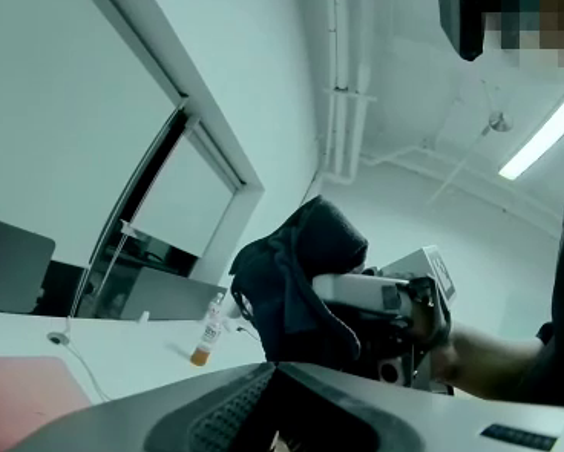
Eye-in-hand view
1. depth from camera for the small bottle @ x=203, y=348
Use meters. Format: JSON
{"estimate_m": 0.746}
2. Distance of the cloth @ x=296, y=284 from camera < 0.1 m? Format: JSON
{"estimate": false}
3. For the point at x=419, y=218 and the point at x=101, y=276, which is farther from the camera? Format: JSON
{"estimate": "point at x=419, y=218"}
4. Tell me the distance from the camera to the point at x=69, y=140. Use meters. Format: JSON
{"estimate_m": 0.551}
5. Say which is nearer to the lens: the point at x=108, y=153 or the point at x=333, y=147. Format: JSON
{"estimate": "point at x=108, y=153"}
6. Please identify which of the point at x=147, y=236 and the point at x=388, y=308 is nearest the camera. Format: JSON
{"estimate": "point at x=388, y=308"}
7. Quick check: how far is the point at x=69, y=140 from the point at x=333, y=147? Use meters. Format: JSON
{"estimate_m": 2.197}
